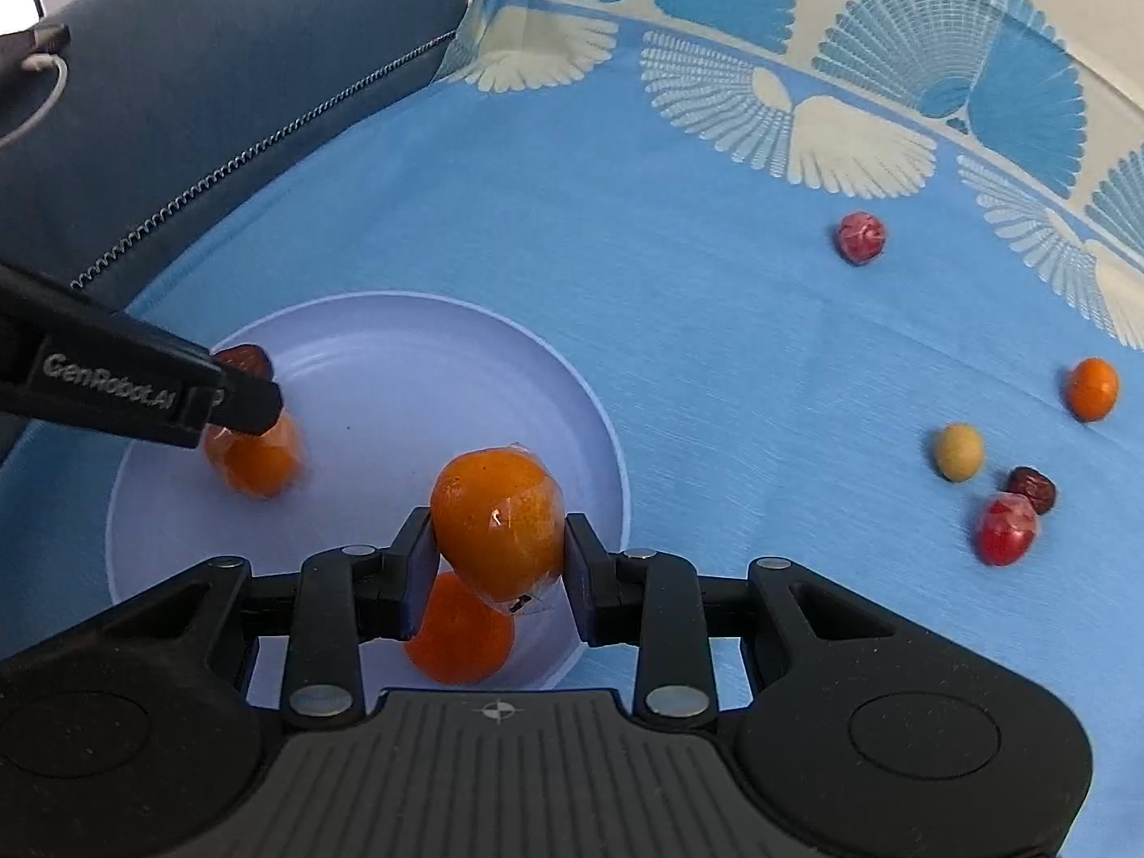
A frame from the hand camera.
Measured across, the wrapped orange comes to 3 cm.
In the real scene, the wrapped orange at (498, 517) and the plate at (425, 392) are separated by 13 cm, point to point.
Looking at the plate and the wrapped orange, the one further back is the plate.
